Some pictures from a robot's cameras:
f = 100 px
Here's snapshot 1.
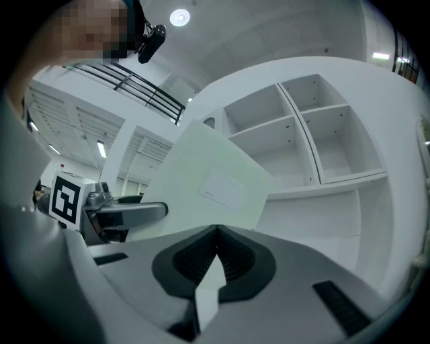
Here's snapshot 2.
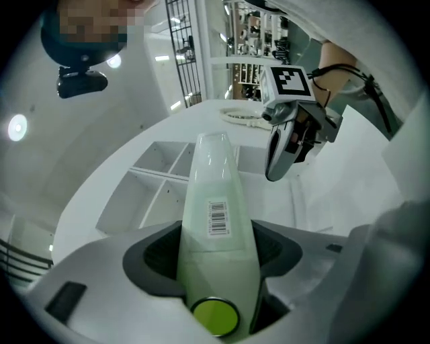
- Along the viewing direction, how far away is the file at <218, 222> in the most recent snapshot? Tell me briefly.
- Estimated at 3.5 in.
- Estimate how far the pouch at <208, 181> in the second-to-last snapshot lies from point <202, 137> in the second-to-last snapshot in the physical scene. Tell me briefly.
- 3.3 in
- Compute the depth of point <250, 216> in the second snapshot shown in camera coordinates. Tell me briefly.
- The camera is 21.8 in from point <250, 216> in the second snapshot shown.
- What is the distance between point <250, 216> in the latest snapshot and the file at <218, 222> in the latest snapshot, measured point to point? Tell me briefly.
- Approximately 22.0 in.
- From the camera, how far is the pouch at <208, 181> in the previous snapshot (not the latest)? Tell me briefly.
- Close to 7.0 in.
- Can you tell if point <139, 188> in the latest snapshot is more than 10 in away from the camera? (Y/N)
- Y
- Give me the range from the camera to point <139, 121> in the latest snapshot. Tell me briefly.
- Approximately 147.7 in.
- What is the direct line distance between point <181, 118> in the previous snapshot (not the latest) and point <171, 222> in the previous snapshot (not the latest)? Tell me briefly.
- Roughly 98.0 in.
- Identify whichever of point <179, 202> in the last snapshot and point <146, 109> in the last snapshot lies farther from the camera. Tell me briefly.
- Probably point <146, 109> in the last snapshot.
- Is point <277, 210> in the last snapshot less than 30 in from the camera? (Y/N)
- Y
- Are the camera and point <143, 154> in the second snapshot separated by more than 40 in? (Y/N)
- N
